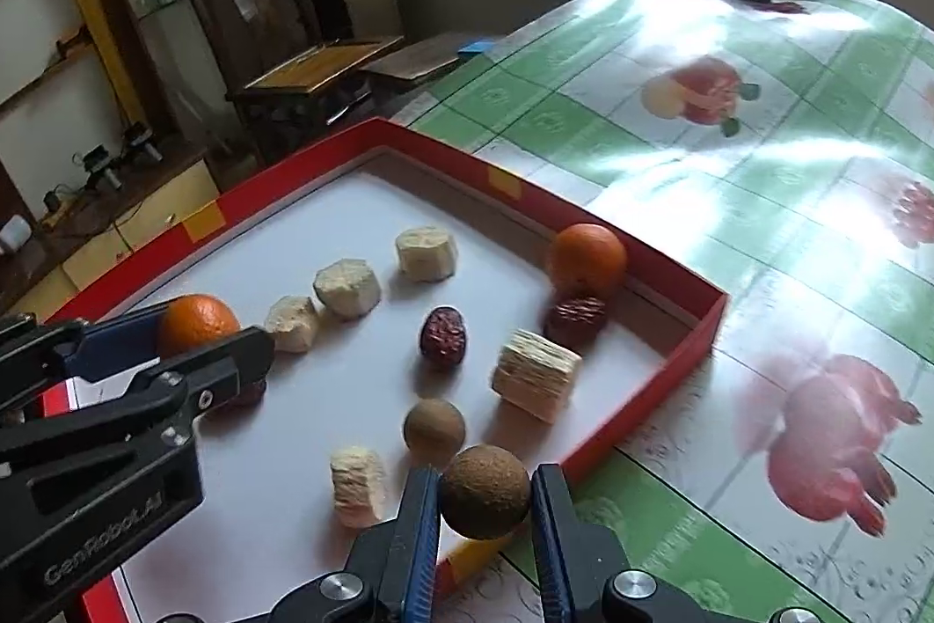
the small brown ball-shaped fruit width, estimated: 2.0 cm
range to the small brown ball-shaped fruit: 11.2 cm
